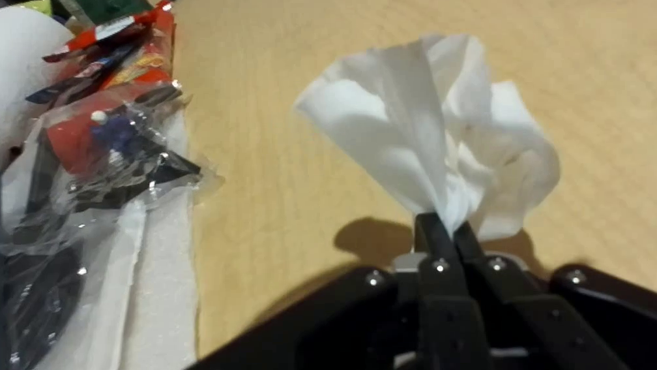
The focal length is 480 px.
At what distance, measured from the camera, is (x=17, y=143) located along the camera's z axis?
1.497ft

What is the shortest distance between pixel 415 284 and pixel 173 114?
0.330m

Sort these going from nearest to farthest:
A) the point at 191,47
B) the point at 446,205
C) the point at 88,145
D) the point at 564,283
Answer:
the point at 564,283 < the point at 446,205 < the point at 88,145 < the point at 191,47

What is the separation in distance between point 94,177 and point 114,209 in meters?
0.058

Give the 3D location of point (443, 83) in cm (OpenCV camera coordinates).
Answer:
(3.8, -3.3, 15.7)

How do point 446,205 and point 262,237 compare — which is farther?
point 262,237

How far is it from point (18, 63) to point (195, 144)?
0.854 feet

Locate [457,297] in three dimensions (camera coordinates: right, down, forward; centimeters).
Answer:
(2.9, 2.5, 10.4)

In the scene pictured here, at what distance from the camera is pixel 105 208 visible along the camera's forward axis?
1.040 feet

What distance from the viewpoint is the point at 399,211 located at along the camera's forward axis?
0.759 ft

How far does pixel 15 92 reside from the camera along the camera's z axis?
476mm

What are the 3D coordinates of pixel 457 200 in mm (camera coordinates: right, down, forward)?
(41, 5, 150)

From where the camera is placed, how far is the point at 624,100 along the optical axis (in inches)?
8.33

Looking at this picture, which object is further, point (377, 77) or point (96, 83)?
point (96, 83)

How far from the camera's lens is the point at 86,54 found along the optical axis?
1.628ft

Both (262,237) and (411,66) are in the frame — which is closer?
(411,66)

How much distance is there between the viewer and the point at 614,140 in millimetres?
201

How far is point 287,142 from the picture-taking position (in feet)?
1.034

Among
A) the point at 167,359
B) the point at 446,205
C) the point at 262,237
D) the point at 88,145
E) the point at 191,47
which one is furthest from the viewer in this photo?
the point at 191,47

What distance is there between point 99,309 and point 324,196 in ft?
0.448

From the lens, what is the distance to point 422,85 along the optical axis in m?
0.153

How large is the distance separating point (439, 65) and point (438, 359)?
105 mm

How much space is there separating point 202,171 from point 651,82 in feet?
0.860
